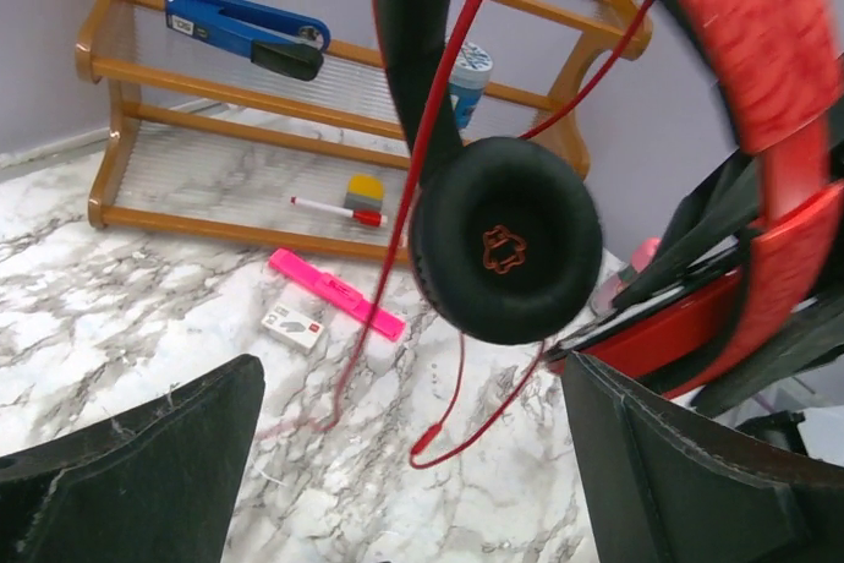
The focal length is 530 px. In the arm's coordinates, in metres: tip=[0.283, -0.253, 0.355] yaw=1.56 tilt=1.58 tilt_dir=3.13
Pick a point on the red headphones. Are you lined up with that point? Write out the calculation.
Red headphones: at (503, 233)
Where the gripper would land, going straight down: below the image
Offset right in the image ≈ 0.041 m
Offset up in the image ≈ 0.086 m
Image right, in the arm's axes = (cos(yaw), sin(yaw)) = (cos(1.56), sin(1.56)) = (0.011, 1.000)
Image up, in the arm's axes = (-sin(yaw), cos(yaw)) = (-1.000, 0.011)
Move = offset right × image right + offset up × image up = 0.041 × (0.011, 1.000) + 0.086 × (-1.000, 0.011) = (-0.086, 0.042) m
New position = tip + move = (0.283, -0.253) + (-0.086, 0.042) = (0.197, -0.211) m
Length of the move = √((-0.086)² + 0.042²) = 0.096 m
Lined up (within 0.02 m)? 0.096 ≥ 0.02, so no
